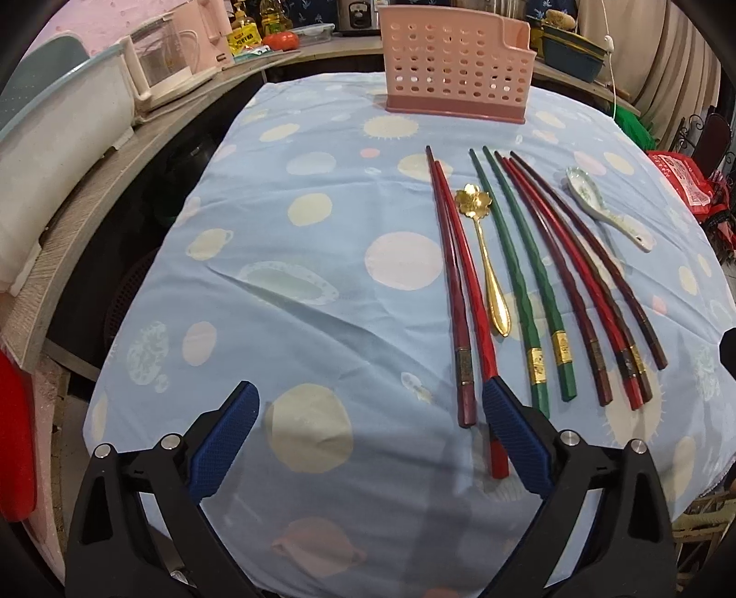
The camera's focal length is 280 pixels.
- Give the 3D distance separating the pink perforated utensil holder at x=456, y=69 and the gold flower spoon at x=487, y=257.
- 244 millimetres
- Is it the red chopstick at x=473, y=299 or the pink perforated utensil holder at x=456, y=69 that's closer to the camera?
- the red chopstick
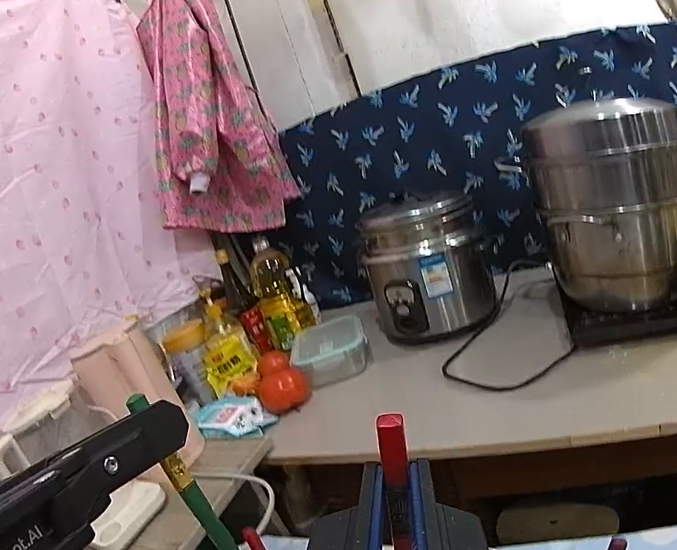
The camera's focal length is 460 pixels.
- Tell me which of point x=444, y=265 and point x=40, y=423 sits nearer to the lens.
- point x=40, y=423
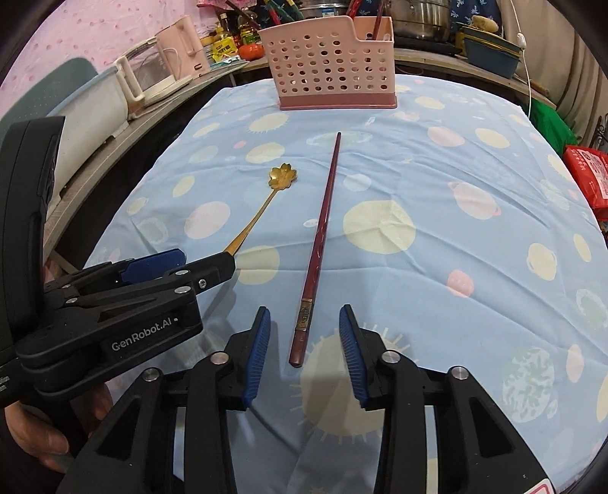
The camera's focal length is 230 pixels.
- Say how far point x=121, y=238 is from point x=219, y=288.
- 187 millimetres
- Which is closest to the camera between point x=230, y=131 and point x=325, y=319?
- point x=325, y=319
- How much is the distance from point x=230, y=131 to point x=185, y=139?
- 114 millimetres
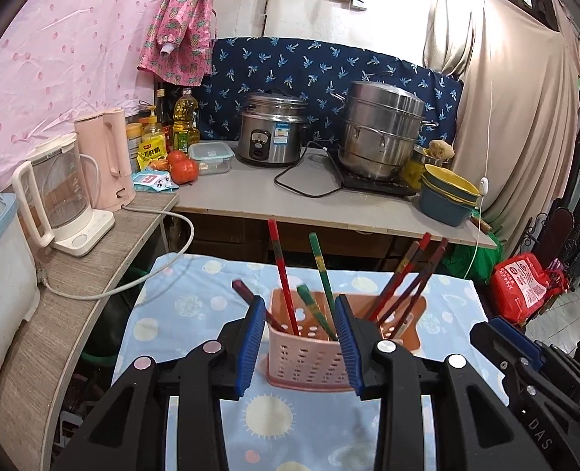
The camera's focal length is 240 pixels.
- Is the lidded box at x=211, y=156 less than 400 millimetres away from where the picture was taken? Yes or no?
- no
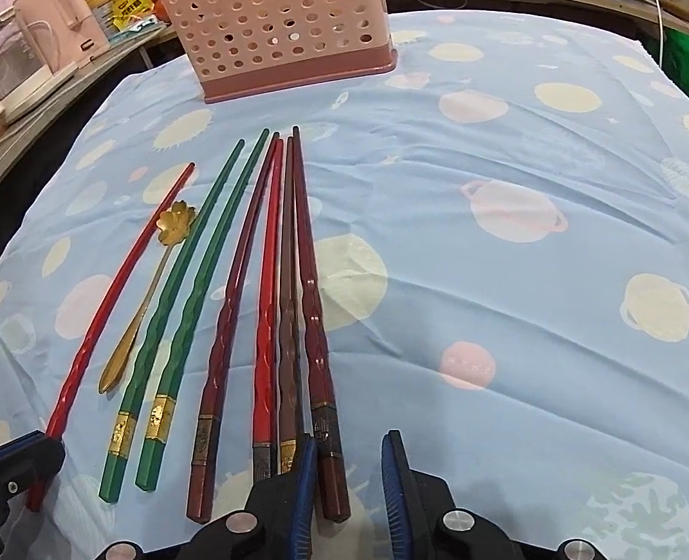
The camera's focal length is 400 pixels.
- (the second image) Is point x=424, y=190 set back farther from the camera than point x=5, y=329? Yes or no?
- yes
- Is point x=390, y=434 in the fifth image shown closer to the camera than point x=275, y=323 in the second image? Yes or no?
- yes
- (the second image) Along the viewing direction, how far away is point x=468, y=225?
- 831 millimetres
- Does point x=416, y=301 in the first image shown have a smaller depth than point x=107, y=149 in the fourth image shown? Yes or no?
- yes
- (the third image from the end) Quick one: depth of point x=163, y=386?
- 61 millimetres
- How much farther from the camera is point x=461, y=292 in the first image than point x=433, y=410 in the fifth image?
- 31 millimetres
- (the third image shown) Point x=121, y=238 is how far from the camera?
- 228 millimetres
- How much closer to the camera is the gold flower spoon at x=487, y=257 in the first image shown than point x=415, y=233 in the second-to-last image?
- 449 millimetres
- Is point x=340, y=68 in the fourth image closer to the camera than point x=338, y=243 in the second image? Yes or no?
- yes
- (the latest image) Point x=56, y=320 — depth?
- 202 millimetres
